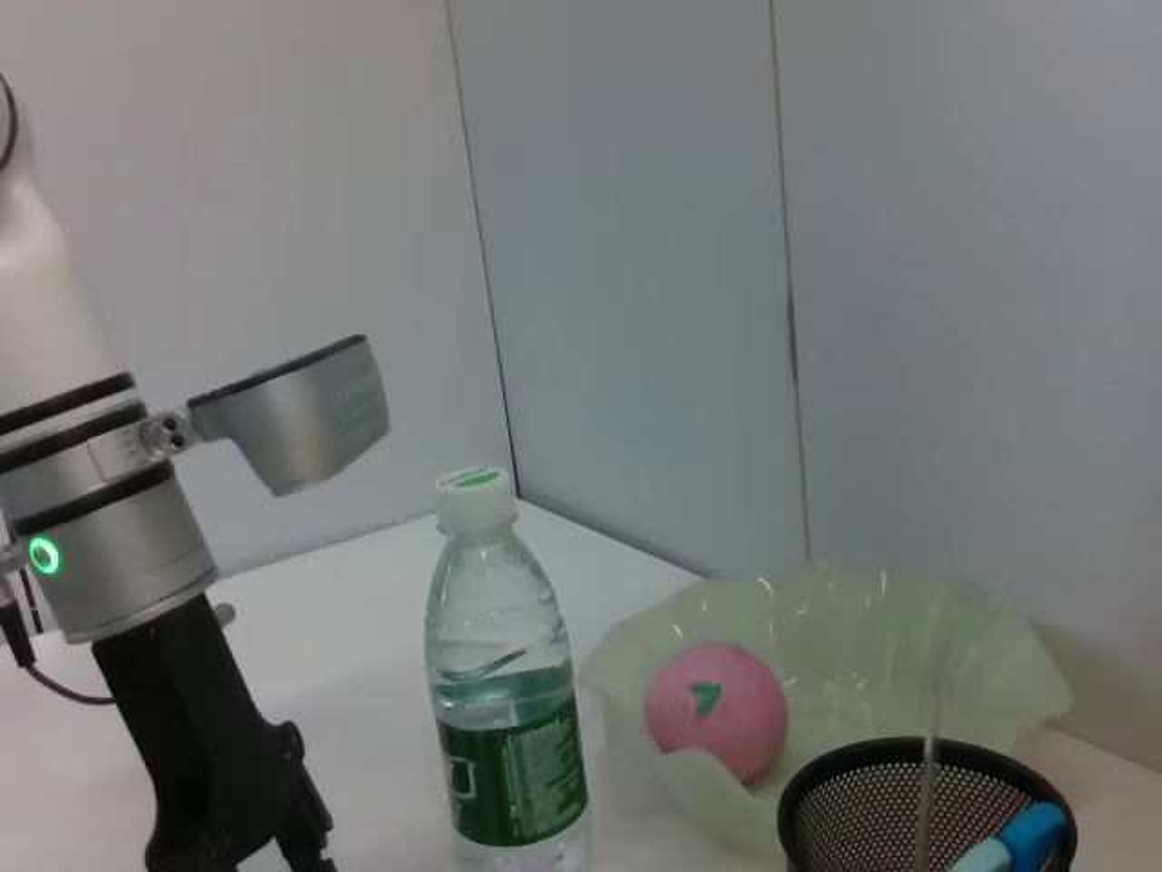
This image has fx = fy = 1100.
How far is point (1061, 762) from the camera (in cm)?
51.3
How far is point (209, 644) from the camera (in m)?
0.375
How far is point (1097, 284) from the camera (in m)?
0.455
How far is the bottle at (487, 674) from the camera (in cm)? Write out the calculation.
Physical size ≈ 5.8 cm
Edges: (428, 681), (573, 664)
Size in the image = √((573 - 428)² + (681 - 664)²) = 146 px
Distance = focal length · physical size / size in the image = 1100 · 5.8 / 146 = 43.7 cm
